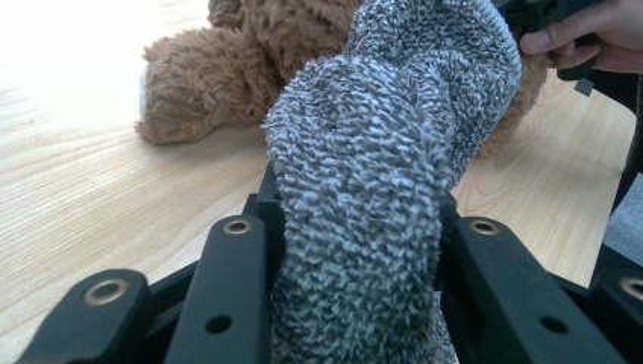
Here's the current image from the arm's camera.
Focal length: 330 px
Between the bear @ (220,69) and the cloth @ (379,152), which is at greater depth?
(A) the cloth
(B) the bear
B
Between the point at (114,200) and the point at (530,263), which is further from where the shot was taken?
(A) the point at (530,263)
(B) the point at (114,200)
B
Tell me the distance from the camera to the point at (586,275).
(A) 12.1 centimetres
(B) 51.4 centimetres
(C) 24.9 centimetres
C
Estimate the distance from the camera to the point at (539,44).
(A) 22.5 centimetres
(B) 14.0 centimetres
A
